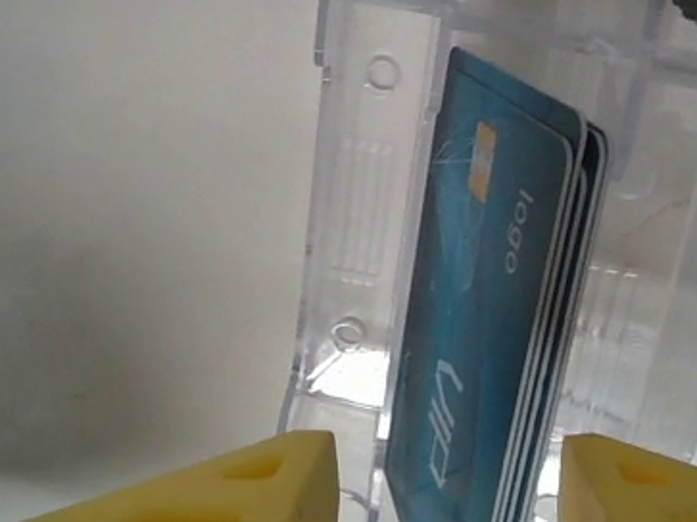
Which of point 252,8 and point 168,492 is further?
point 252,8

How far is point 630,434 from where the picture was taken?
0.172m

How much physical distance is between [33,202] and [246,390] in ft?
0.229

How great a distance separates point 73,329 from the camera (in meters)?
0.204

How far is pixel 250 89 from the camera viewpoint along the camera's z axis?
6.60 inches

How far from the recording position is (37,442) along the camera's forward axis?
0.221 metres

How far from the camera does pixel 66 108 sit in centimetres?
18.2

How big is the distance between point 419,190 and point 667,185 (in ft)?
0.172

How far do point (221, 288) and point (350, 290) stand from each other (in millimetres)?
32

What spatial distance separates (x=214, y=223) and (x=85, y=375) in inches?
2.34

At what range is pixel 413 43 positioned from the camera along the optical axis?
6.07 inches

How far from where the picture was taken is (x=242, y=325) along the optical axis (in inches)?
7.48

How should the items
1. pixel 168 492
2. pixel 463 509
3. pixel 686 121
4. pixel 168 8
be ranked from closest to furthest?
pixel 168 492 < pixel 463 509 < pixel 686 121 < pixel 168 8

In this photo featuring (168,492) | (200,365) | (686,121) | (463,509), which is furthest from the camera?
(200,365)

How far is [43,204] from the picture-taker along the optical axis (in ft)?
0.633

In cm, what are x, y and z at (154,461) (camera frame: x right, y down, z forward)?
(-5.1, 5.3, 21.3)

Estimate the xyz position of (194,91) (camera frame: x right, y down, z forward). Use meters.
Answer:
(-0.034, -0.038, 0.171)

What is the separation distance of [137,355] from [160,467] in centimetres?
3.3

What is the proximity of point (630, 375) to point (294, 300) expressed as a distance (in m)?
0.080

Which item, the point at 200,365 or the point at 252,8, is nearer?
the point at 252,8

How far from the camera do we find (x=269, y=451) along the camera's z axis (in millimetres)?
87

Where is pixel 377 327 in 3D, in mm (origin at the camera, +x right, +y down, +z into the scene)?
(7, 15, 181)
